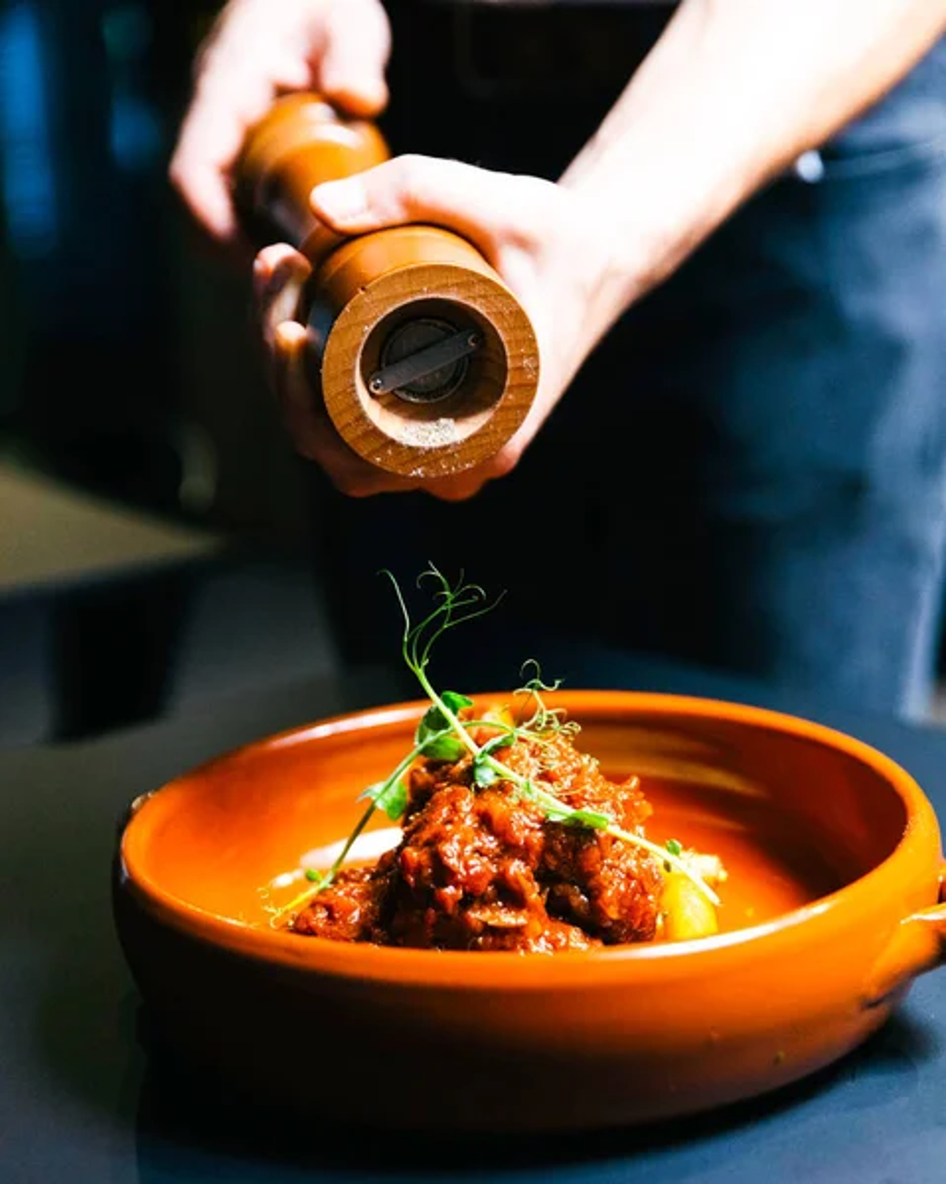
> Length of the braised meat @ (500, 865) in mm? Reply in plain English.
I'd say 93 mm.
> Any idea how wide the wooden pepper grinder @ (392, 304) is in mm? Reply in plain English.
That'd be about 48 mm.
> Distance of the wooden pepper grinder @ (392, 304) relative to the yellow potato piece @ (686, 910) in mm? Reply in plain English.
About 177 mm apart.
